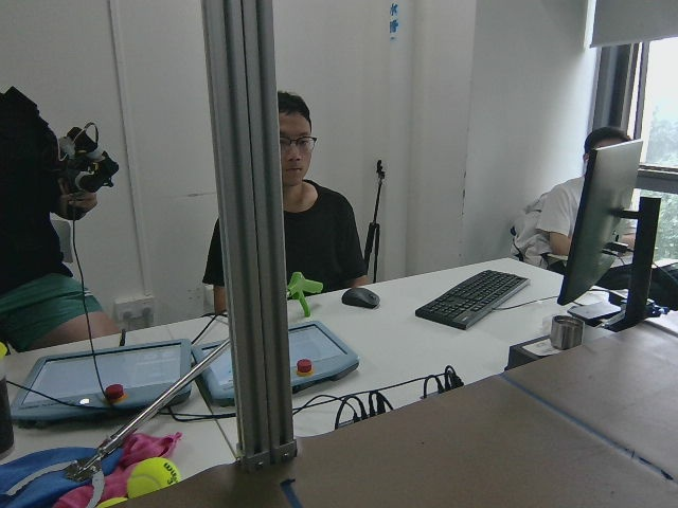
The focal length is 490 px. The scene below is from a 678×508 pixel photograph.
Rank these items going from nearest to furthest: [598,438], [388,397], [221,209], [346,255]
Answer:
[221,209]
[598,438]
[388,397]
[346,255]

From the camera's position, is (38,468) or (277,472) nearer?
(277,472)

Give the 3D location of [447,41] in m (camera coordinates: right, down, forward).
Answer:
(0.463, -0.924, 2.112)

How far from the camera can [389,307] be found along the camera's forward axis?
108.1 centimetres

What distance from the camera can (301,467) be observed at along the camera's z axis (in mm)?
480

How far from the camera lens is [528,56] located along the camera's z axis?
206.4 cm

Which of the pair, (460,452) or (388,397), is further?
(388,397)

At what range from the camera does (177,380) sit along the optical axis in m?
0.814

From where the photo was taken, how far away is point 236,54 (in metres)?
0.384

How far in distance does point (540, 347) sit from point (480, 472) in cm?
45.3

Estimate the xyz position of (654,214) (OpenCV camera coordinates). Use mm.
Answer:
(578, -78, 903)

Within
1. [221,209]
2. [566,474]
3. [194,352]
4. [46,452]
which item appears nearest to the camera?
[221,209]

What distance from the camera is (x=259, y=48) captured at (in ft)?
1.281

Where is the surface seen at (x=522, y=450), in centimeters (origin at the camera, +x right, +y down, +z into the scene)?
(18.4, 19.5, 49.5)

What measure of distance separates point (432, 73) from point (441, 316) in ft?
4.933

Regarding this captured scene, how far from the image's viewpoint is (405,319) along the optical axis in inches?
40.84

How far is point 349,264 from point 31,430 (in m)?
0.852

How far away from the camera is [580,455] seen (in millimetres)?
488

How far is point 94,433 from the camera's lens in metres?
0.708

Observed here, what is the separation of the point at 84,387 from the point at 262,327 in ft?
1.641

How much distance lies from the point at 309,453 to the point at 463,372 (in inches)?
17.90

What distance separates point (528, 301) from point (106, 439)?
871 mm

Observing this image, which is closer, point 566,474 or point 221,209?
point 221,209
